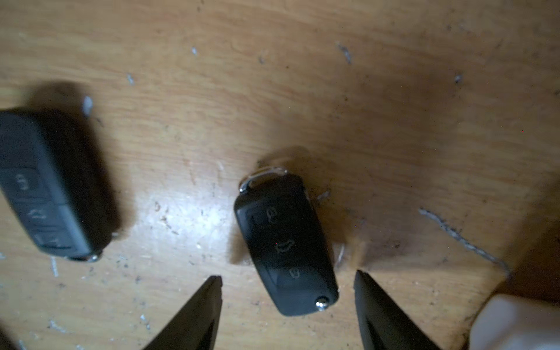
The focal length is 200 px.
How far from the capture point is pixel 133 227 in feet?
0.335

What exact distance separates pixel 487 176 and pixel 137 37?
15.3 centimetres

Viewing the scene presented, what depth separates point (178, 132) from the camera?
8.6 cm

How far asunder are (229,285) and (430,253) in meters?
0.107

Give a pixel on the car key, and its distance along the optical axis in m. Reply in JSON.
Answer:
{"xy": [284, 242], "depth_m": 0.082}

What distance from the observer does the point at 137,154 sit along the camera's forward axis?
0.295ft

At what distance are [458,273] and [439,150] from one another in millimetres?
64

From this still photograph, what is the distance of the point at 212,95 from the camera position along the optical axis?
3.17 inches

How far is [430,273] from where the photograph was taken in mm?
101

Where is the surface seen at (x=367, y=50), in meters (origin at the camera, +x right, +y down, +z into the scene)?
(0.031, -0.043, 0.073)

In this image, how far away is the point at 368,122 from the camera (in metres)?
0.081

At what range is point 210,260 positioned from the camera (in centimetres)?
10.6

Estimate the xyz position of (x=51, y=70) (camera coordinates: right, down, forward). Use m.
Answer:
(-0.096, -0.040, 0.081)

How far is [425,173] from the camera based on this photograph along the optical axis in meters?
0.086

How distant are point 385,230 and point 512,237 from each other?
0.193 feet
